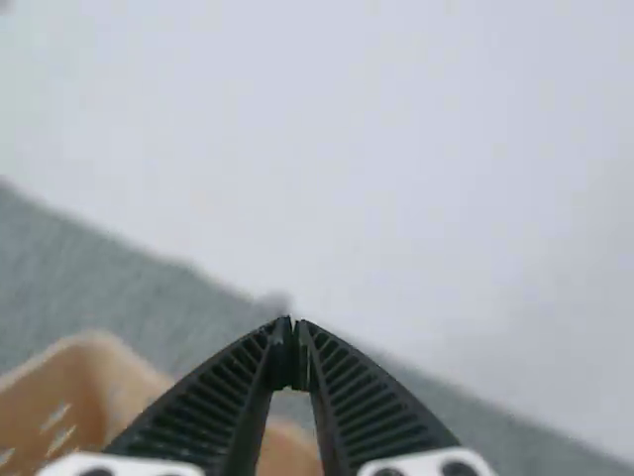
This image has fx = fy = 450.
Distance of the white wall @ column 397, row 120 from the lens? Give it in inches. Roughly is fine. About 15 inches
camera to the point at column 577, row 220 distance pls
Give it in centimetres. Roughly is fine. About 36 centimetres
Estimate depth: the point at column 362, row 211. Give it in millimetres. About 421 millimetres
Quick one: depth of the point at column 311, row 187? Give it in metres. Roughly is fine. About 0.43 metres
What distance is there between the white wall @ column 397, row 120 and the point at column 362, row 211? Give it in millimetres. About 92 millimetres
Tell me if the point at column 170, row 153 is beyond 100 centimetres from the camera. No
